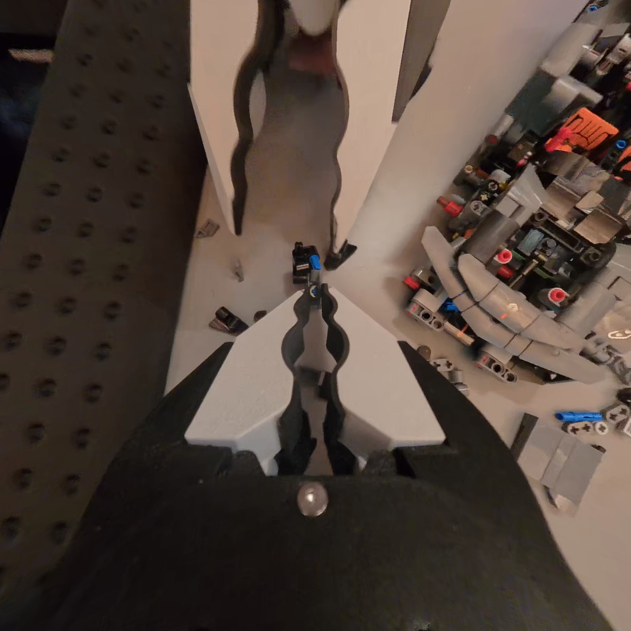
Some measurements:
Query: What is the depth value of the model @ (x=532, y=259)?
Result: about 13.9cm
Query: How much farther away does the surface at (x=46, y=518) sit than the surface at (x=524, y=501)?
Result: about 7.4cm
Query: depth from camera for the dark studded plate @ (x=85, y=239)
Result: about 14.8cm
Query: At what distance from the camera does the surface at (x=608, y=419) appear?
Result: about 15.8cm
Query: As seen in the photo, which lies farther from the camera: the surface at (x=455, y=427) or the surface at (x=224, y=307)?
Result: the surface at (x=224, y=307)
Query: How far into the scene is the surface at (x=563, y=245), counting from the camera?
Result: about 13.9cm
